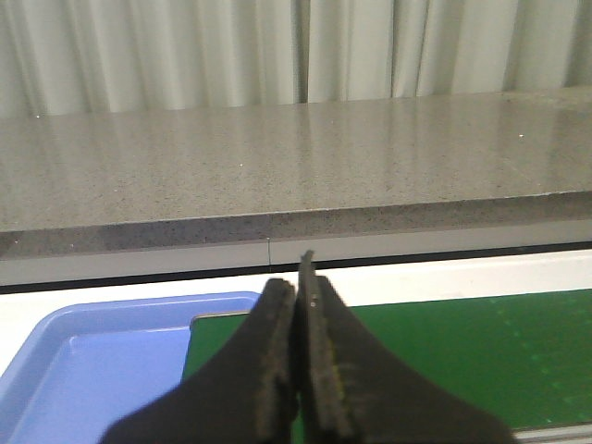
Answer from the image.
range to the point at (316,178):
70.9 cm.
farther of the point at (394,97) and the point at (528,171):
The point at (394,97).
camera-to-point at (341,421) distance:
6.4 cm.
depth of the point at (409,27):
116.8 cm.
the point at (236,100) distance from viewpoint:
118.3 cm.
real distance the point at (236,100) to the point at (316,178):
55.8 cm.
depth reading for the point at (324,94):
122.9 cm.
